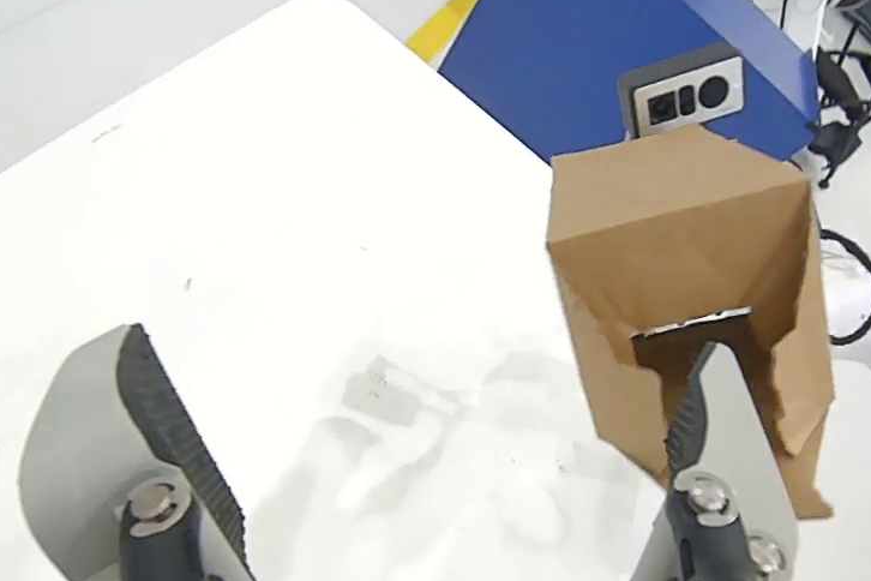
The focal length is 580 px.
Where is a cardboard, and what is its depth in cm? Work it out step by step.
Location: (678, 227)
Endpoints: (573, 340), (825, 314)
Size in pixels = √((825 − 573)² + (340 − 314)²) = 253 px
Real size ≈ 7.9 cm
Depth = focal length × real size / size in pixels = 580 × 7.9 / 253 = 18.1 cm
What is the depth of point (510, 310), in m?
0.60
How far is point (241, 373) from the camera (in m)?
0.43
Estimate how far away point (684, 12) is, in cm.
91.2
